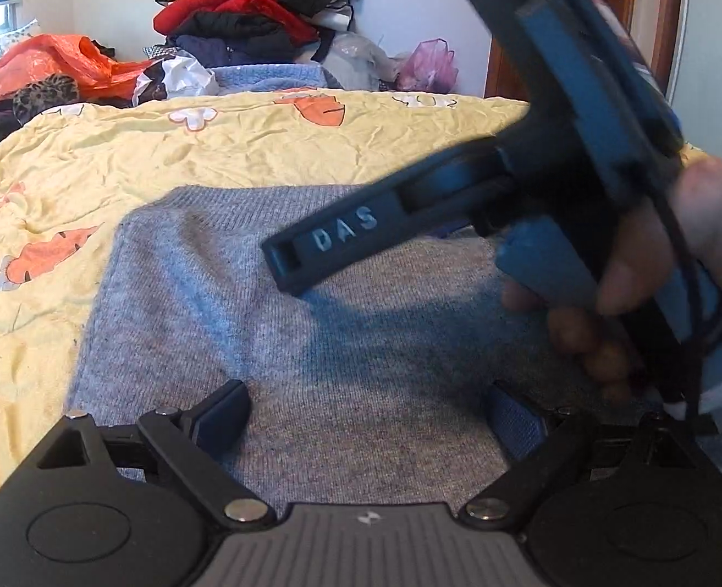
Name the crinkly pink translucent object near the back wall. a plastic bag
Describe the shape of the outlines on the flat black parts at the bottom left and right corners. oval
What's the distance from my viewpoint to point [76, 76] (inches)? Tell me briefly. Maybe 24.2 inches.
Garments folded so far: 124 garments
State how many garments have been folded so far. 124 garments
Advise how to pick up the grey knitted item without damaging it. Grip it gently over a broad fold so the knit doesn't snag or stretch.
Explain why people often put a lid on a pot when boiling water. A lid traps heat and steam, so the water boils faster and uses less energy.
